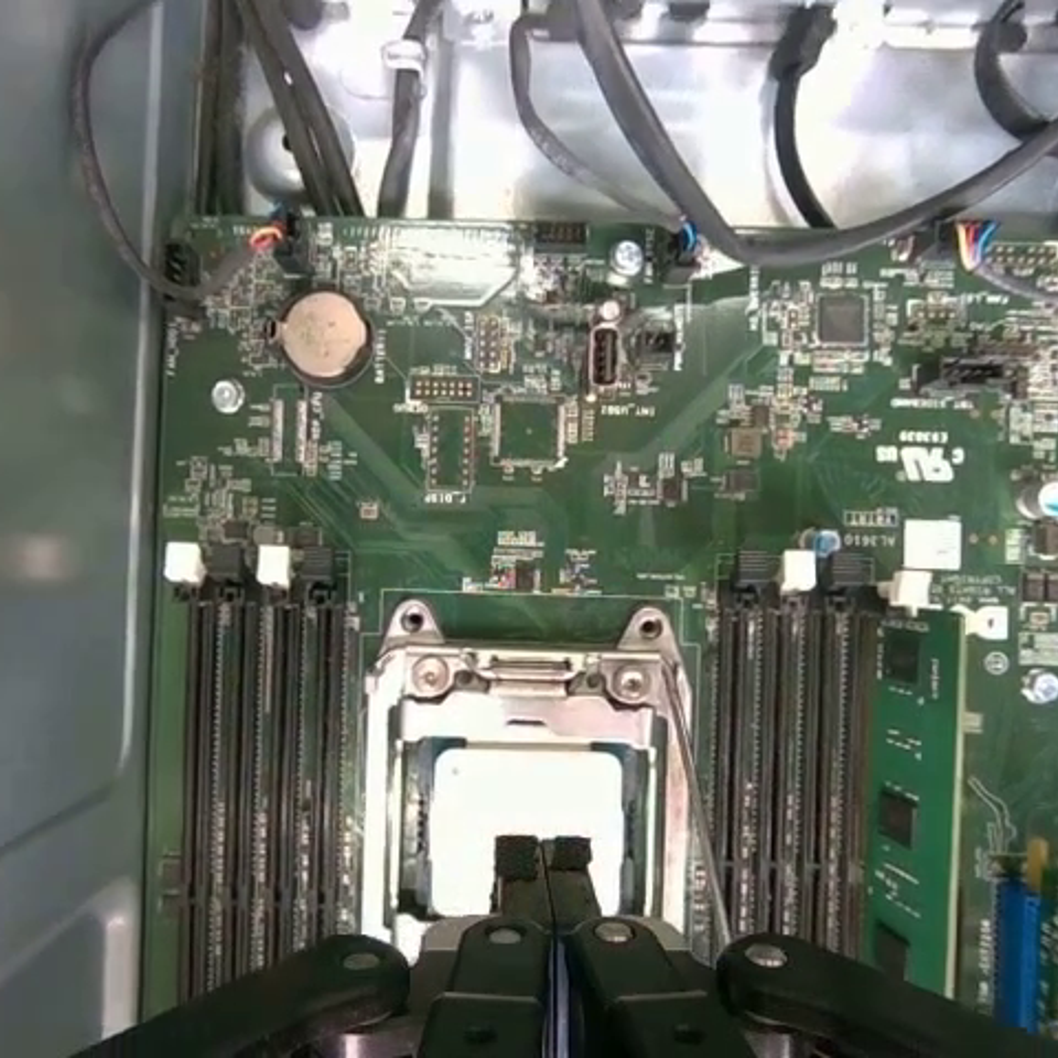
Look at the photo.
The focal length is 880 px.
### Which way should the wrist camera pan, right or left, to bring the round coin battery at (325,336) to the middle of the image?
Left

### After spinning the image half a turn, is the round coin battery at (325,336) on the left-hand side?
No

